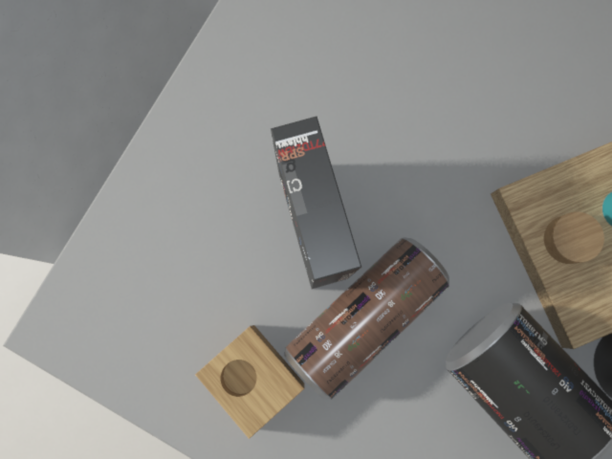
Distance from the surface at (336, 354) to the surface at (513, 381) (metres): 0.125
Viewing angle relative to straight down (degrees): 8
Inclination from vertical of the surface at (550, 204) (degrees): 90
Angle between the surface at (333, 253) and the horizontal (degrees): 0
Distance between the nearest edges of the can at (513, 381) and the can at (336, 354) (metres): 0.038
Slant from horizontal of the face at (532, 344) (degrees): 25
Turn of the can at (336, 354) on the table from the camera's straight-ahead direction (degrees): 47
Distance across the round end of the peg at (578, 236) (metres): 0.039
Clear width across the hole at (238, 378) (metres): 0.027
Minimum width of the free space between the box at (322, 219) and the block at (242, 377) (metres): 0.055
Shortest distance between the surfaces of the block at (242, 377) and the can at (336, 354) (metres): 0.004
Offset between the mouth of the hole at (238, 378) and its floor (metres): 0.017
